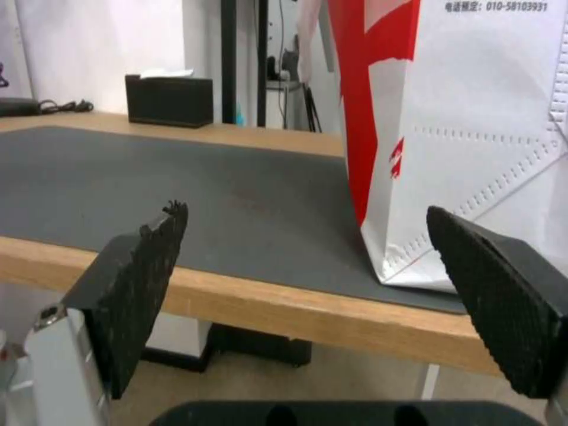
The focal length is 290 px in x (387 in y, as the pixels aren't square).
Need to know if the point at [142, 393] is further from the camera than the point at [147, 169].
yes
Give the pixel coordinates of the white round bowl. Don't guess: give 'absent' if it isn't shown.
absent
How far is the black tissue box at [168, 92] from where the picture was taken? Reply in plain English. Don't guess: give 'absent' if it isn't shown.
The distance from the camera to the black tissue box at [168, 92] comes out to 74.5 cm.
